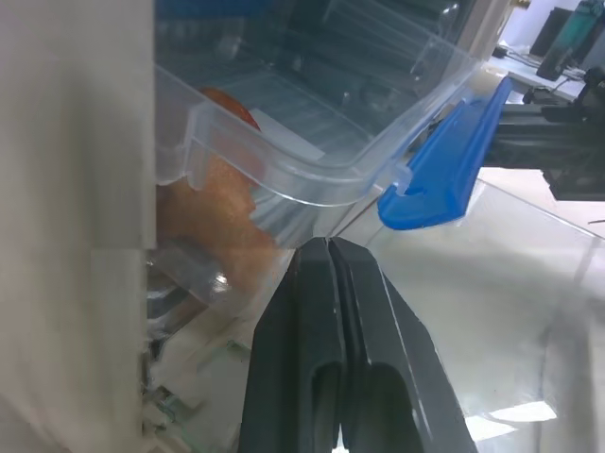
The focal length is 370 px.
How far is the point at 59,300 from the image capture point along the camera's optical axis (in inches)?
2.82

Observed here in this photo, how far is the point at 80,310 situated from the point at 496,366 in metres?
0.17

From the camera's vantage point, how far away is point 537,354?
0.18 m

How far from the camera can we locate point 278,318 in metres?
0.07

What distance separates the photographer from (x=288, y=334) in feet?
0.21

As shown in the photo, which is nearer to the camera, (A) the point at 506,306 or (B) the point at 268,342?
(B) the point at 268,342

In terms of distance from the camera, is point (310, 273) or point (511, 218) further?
point (511, 218)

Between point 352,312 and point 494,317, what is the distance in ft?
0.54

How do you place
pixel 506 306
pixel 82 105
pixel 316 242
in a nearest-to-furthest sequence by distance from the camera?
pixel 82 105, pixel 316 242, pixel 506 306

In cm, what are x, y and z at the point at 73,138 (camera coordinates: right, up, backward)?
(-3.8, 1.5, -6.2)

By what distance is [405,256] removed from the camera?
0.22 meters

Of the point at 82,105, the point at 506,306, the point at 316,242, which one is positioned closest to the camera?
the point at 82,105

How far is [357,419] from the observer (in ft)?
0.20

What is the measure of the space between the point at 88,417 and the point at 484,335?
0.562 feet

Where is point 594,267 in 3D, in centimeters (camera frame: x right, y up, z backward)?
(19.6, -2.7, -24.8)

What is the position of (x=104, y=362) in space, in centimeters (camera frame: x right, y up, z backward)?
(-4.8, -3.3, -8.9)

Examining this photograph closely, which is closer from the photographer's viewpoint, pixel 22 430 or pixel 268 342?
pixel 268 342

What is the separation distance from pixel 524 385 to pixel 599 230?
18.8cm

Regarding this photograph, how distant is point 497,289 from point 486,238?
4.5cm

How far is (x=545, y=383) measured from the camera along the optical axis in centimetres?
16.9

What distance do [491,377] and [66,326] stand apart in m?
0.17

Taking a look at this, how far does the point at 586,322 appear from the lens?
208mm

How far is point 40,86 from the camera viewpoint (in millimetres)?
60
